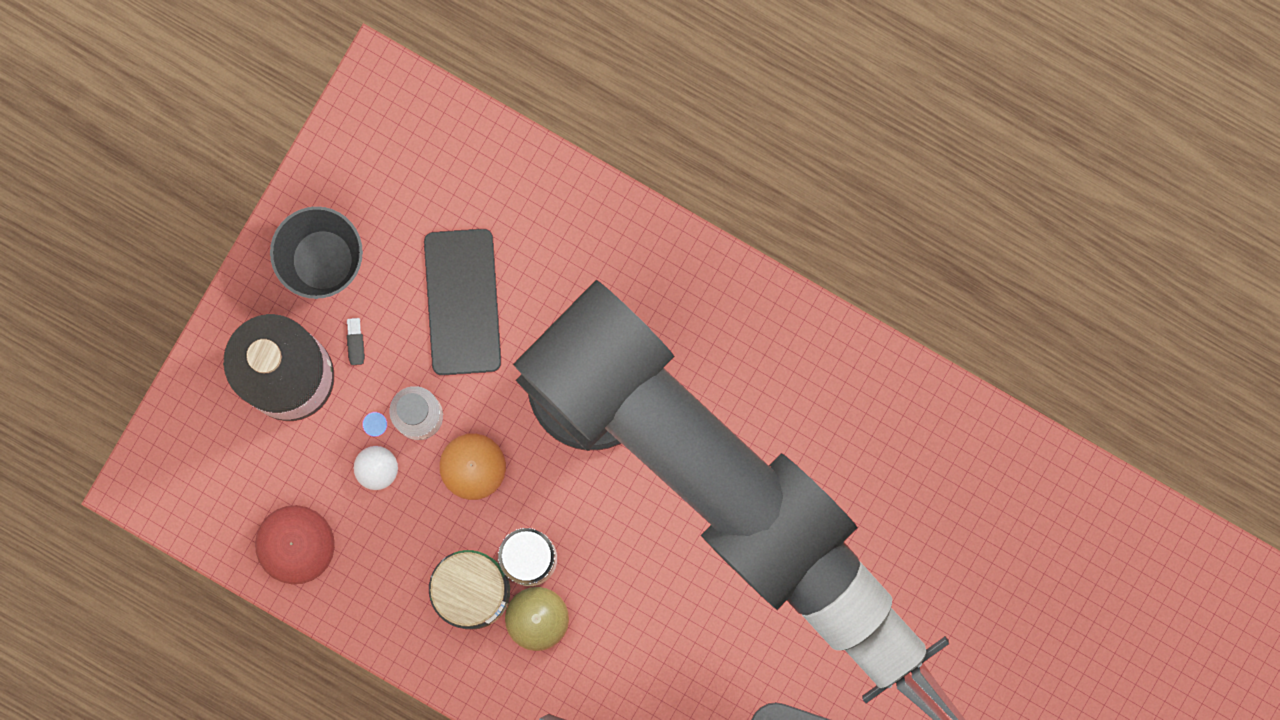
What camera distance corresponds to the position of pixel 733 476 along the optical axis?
13.402ft

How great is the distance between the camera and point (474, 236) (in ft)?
15.017

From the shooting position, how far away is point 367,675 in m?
5.491

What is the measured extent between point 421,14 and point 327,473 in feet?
3.612

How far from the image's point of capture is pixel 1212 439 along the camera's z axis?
5506 millimetres

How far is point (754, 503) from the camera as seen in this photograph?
4.100 m

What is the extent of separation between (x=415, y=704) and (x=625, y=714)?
3.175 feet

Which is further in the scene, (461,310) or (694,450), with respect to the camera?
(461,310)

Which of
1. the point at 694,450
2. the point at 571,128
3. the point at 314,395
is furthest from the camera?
the point at 571,128

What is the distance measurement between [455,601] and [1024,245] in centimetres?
129.3

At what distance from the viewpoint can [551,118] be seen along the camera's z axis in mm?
5532

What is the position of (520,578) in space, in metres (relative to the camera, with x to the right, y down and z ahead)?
(-0.113, 0.207, 4.430)

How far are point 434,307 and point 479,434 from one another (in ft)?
0.446

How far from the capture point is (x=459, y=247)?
4.576m

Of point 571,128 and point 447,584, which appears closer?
point 447,584

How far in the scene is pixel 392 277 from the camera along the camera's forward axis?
458.3 cm

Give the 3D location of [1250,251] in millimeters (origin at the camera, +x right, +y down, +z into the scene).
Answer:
(719, -128, 5520)
